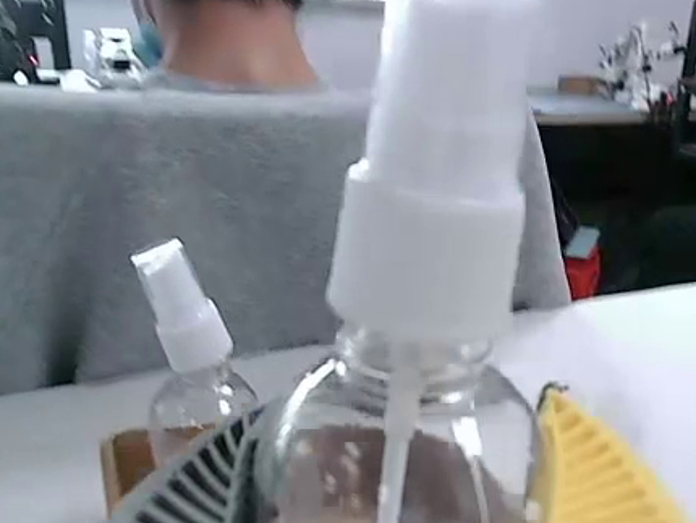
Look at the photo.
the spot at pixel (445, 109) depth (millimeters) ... 84
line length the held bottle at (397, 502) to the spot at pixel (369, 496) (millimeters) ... 4
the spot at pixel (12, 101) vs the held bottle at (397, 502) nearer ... held bottle at (397, 502)
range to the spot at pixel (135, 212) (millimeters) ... 456
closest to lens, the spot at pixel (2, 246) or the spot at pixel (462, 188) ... spot at pixel (462, 188)
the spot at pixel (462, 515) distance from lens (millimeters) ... 95
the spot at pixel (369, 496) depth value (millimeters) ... 95
